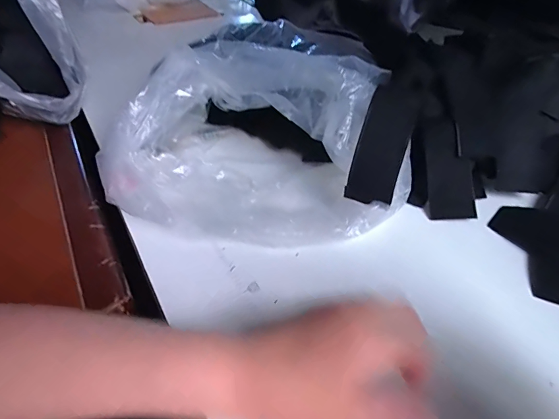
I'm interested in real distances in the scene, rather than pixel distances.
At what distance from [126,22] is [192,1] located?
19.6 centimetres

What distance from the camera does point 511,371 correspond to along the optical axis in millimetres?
320

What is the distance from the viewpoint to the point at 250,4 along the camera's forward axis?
1193mm

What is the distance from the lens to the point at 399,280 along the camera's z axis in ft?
1.314

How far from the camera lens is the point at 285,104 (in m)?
0.444

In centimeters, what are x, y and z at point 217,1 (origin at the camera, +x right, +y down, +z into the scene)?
(-18.6, -62.0, 114.9)

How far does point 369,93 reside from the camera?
1.356ft

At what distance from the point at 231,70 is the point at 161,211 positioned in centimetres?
18.5

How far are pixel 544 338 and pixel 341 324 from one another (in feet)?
0.717

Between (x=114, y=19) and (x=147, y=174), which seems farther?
(x=114, y=19)

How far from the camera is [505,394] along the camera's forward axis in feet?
1.004

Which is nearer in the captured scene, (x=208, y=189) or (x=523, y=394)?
(x=523, y=394)

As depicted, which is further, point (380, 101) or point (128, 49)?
point (128, 49)

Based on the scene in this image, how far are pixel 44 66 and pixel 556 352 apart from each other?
756mm

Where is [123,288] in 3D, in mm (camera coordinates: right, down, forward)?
(-154, 78, 382)

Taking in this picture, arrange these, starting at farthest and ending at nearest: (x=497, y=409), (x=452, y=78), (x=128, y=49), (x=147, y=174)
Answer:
1. (x=128, y=49)
2. (x=452, y=78)
3. (x=147, y=174)
4. (x=497, y=409)

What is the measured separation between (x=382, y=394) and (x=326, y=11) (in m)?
0.851

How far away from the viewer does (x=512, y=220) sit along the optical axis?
44.6 centimetres

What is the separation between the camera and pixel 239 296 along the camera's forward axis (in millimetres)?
375

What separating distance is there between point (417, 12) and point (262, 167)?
0.679m

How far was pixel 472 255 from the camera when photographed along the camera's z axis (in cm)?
41.8

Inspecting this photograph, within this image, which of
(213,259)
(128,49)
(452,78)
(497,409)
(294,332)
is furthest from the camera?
(128,49)

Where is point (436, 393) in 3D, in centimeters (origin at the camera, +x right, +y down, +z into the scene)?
(12.1, 14.2, 29.8)
